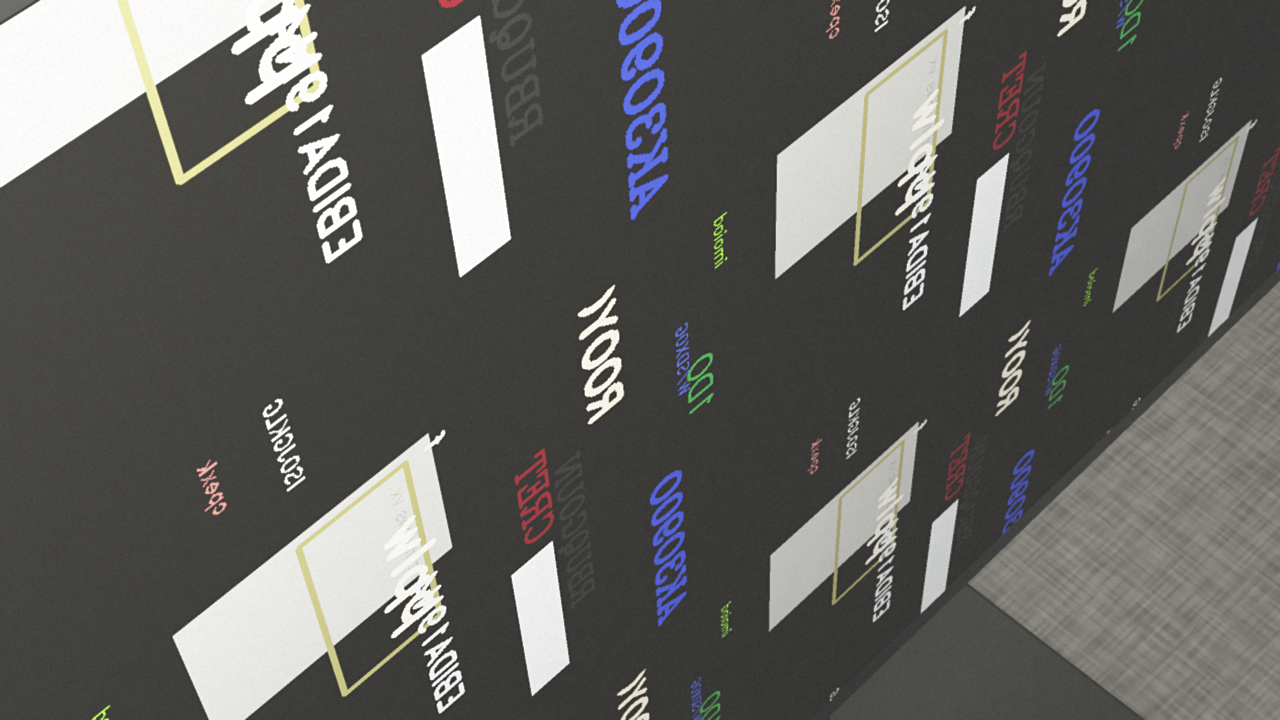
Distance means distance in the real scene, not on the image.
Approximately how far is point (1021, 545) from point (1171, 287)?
0.472 ft

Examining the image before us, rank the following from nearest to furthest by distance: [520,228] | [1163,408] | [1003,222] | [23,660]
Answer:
[23,660], [520,228], [1003,222], [1163,408]

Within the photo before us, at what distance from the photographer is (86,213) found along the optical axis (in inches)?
9.77

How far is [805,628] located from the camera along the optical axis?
0.517 m

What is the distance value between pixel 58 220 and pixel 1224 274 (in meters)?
0.433

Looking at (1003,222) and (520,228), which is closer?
(520,228)

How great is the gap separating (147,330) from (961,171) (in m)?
0.208

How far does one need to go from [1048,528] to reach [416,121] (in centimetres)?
45.4

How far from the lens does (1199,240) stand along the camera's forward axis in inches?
22.52

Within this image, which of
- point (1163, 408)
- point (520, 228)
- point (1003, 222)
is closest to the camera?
point (520, 228)

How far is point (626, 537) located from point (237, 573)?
0.363 feet

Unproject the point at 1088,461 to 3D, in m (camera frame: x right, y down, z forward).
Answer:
(0.132, 0.030, 0.617)

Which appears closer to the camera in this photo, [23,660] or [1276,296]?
[23,660]

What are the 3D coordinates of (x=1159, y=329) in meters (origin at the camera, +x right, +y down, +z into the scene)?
(0.146, -0.009, 0.592)

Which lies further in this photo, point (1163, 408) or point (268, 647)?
point (1163, 408)

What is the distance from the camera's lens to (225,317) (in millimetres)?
279

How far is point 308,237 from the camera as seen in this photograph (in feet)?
0.926

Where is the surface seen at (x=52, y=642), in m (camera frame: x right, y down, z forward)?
(-0.082, 0.039, 0.292)

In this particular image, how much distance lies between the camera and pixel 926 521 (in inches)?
21.18

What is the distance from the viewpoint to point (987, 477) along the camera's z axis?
0.554 metres

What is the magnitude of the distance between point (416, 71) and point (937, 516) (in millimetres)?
295

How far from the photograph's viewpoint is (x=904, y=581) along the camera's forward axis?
0.553 m

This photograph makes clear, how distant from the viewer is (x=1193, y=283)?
1.937 ft
